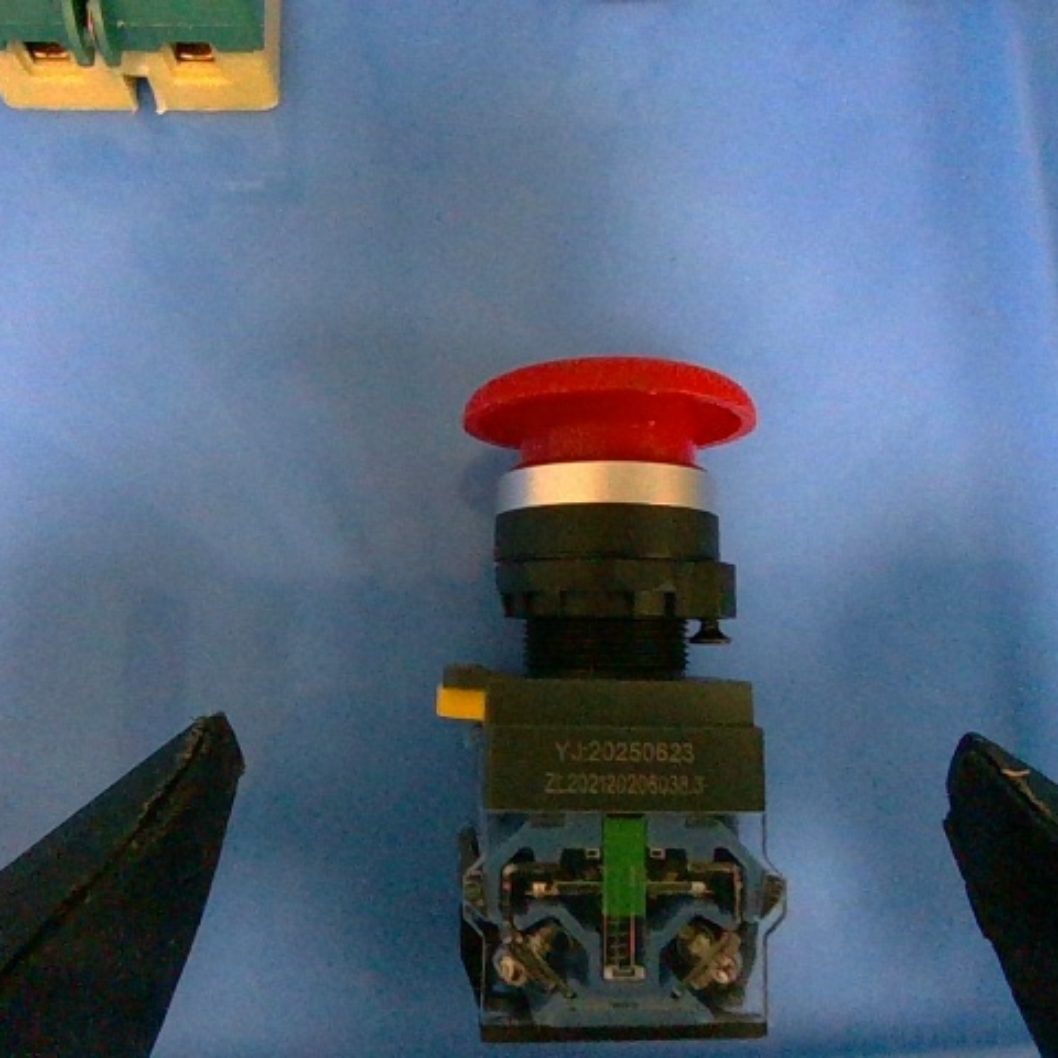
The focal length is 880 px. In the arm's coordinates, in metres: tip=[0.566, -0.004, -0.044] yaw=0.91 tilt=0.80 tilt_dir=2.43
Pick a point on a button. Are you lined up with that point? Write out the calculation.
Button: pixel (616, 574)
Where the gripper would land, going straight down: (576, 726)
Offset right in the picture ≈ 0.004 m
Offset up in the picture ≈ 0.017 m
Picture right, in the arm's axes = (cos(yaw), sin(yaw)) = (cos(0.91), sin(0.91)) = (0.614, 0.790)
Picture up, in the arm's axes = (-sin(yaw), cos(yaw)) = (-0.790, 0.614)
Move = offset right × picture right + offset up × picture up = 0.004 × (0.614, 0.790) + 0.017 × (-0.790, 0.614) = (-0.011, 0.014) m
New position = tip + move = (0.566, -0.004) + (-0.011, 0.014) = (0.555, 0.010) m
Distance to move = √((-0.011)² + 0.014²) = 0.018 m
Lined up (within 0.02 m)? 0.018 < 0.02, so yes
